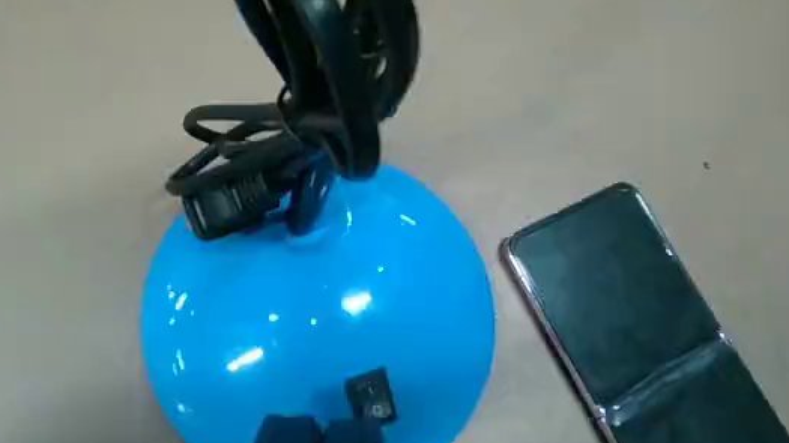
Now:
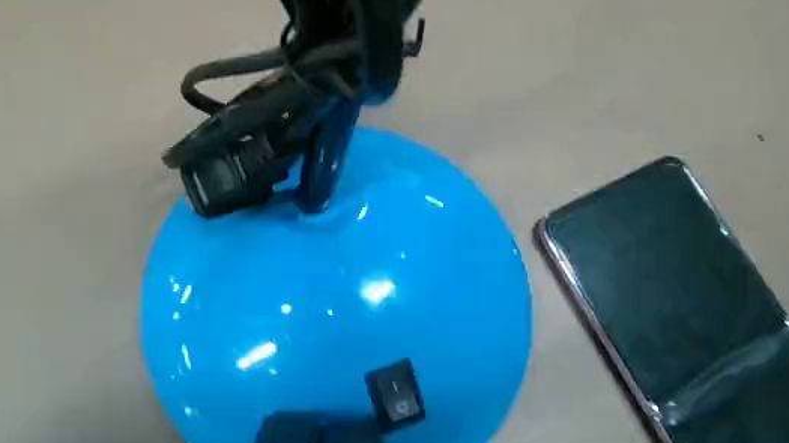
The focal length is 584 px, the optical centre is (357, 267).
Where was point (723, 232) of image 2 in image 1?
[668, 253]
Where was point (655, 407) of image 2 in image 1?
[603, 410]
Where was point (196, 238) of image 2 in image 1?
[194, 255]
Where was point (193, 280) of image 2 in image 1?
[189, 290]
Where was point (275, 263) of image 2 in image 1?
[264, 277]
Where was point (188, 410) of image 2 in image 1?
[182, 407]
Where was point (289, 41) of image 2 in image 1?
[285, 100]
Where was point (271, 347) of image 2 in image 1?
[258, 353]
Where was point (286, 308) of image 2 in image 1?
[273, 317]
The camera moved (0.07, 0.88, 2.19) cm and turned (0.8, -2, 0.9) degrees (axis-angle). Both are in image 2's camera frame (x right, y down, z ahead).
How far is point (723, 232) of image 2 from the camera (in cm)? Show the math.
Match in image 1: (668, 253)
Lens distortion: small
Without the rotation = (668, 253) rotated by (-0.8, 2, -0.9) degrees = (694, 256)
Disparity in x = 694 - 723 = -29 px
Pixels from centre = 694 - 357 = 337 px
Depth = (focal length * move right - pixels from centre * move ahead) / disparity = (584 * 0.07 - 337 * 2.19) / (-29) = (40.88 - 738.03) / (-29) = -697.15 / (-29) = 24.0 cm
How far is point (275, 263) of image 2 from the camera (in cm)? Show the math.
Match in image 1: (264, 277)
Lens distortion: small
Without the rotation = (264, 277) rotated by (-0.8, 2, -0.9) degrees = (285, 286)
Disparity in y = 286 - 263 = 23 px
Pixels from centre = 286 - 267 = 19 px
Depth = (focal length * move down - pixels from centre * move ahead) / disparity = (584 * 0.88 - 19 * 2.19) / 23 = (513.92 - 41.61) / 23 = 472.31 / 23 = 20.5 cm
